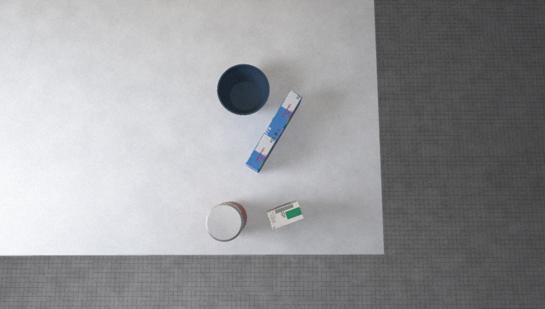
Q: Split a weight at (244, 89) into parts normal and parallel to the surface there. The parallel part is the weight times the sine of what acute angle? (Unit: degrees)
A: 0°
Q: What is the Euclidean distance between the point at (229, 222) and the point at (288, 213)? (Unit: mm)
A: 120 mm
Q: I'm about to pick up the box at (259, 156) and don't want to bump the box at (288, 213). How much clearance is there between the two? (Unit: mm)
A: 87 mm
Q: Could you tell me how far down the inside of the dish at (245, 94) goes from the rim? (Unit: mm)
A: 49 mm
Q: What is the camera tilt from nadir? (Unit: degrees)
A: 7°
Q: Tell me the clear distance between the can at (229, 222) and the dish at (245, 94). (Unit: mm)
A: 190 mm
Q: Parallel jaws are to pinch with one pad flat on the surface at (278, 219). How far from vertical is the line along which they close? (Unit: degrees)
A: 0°
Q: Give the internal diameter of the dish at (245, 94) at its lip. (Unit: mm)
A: 111 mm
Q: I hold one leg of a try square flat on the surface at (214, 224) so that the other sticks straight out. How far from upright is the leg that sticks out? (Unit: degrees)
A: 0°
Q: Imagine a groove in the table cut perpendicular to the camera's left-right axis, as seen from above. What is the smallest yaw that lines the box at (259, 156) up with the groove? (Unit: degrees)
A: 26°
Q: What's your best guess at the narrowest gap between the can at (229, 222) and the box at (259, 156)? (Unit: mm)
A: 82 mm
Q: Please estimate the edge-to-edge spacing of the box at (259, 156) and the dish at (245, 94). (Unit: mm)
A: 33 mm
